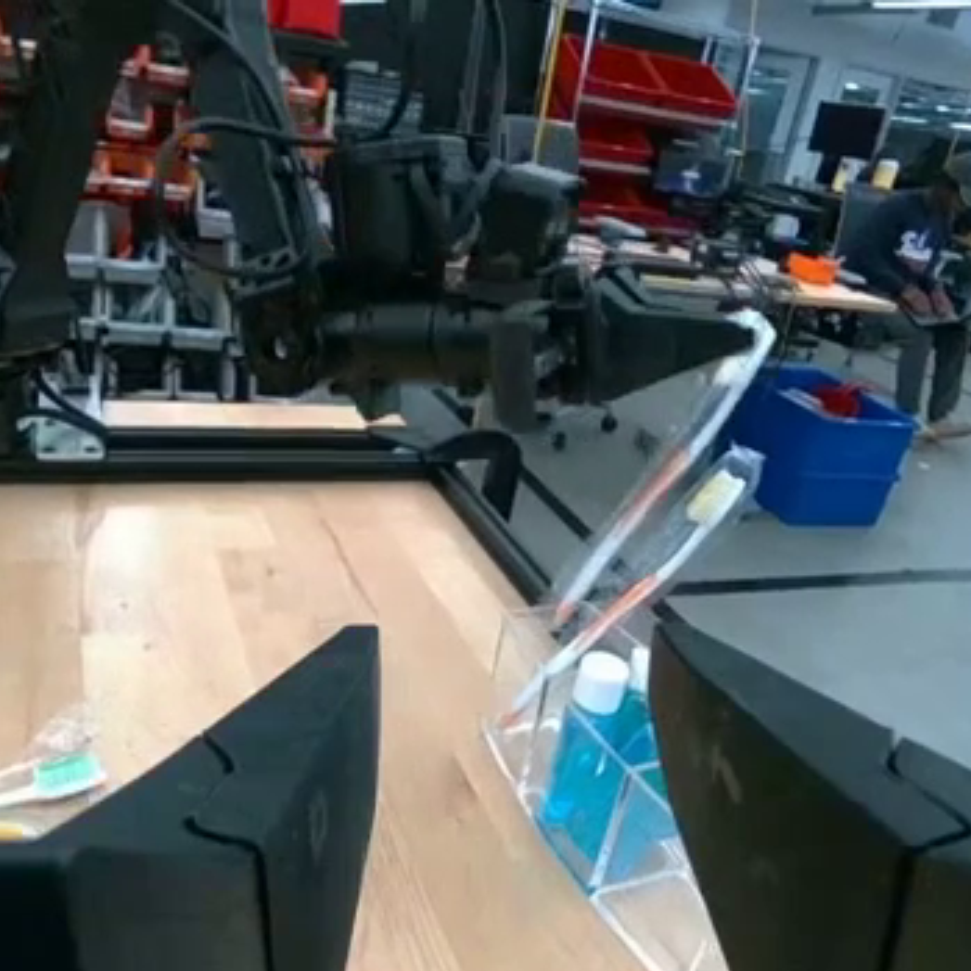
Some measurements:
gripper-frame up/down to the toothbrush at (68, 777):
Down by 0.21 metres.
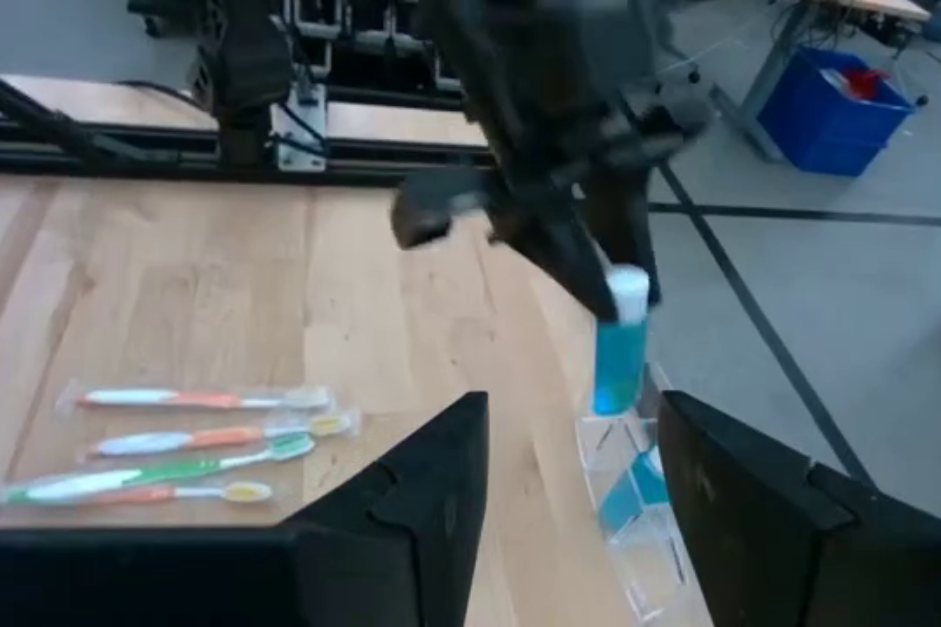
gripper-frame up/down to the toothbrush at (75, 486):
Down by 0.18 metres.
